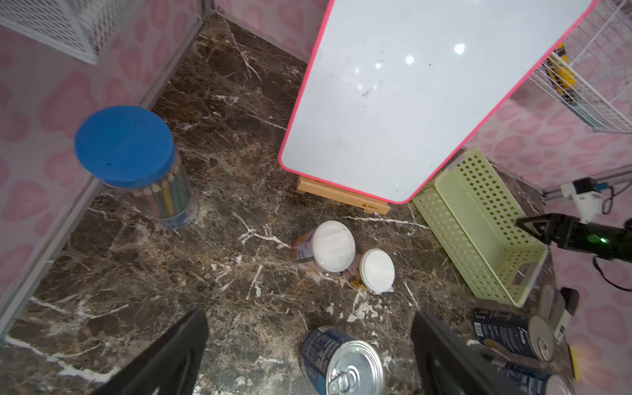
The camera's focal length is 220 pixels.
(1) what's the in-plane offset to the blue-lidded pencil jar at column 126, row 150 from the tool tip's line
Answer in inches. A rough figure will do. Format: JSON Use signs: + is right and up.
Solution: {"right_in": -6, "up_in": 1}
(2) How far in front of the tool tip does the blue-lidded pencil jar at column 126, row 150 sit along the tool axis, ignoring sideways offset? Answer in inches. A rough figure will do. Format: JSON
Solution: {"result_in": 5}
